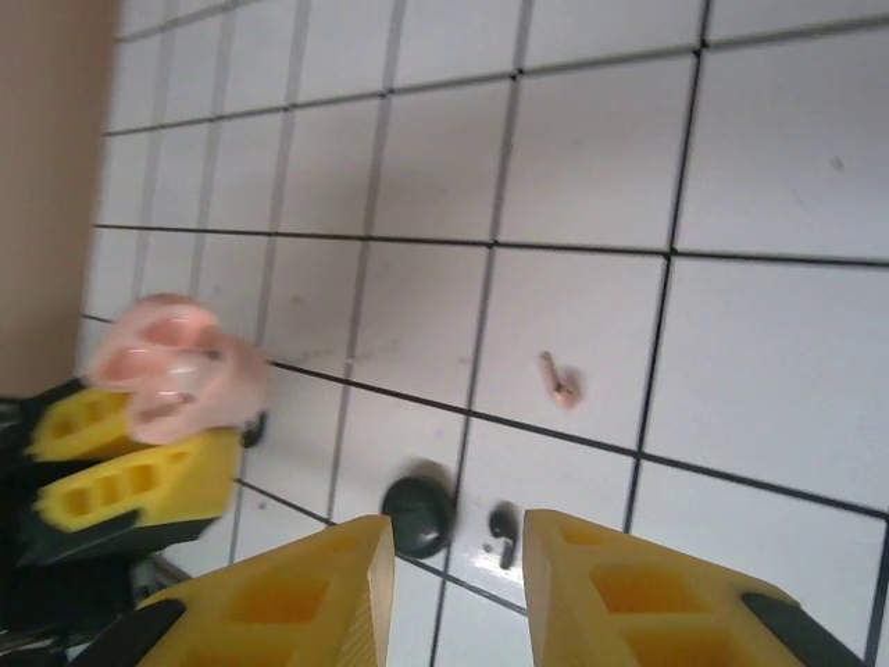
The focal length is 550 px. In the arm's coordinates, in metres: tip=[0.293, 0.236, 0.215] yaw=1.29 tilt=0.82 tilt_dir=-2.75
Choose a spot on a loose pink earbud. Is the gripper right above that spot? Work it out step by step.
Loose pink earbud: pixel (559, 380)
Spot straight below the gripper: (691, 459)
Error right in the picture: about -0.063 m
Error up in the picture: about 0.040 m
Picture right, in the arm's axes = (cos(yaw), sin(yaw)) = (cos(1.29), sin(1.29)) = (0.277, 0.961)
Picture up, in the arm's axes = (-sin(yaw), cos(yaw)) = (-0.961, 0.277)
Move = error right * picture right + error up * picture up = -0.063 * (0.277, 0.961) + 0.040 * (-0.961, 0.277) = (-0.056, -0.049) m
Target = tip + move = (0.293, 0.236) + (-0.056, -0.049) = (0.237, 0.187) m
Distance to move = sqrt((-0.056)^2 + (-0.049)^2) = 0.074 m
Lined up (within 0.02 m)? 0.074 >= 0.02, so no
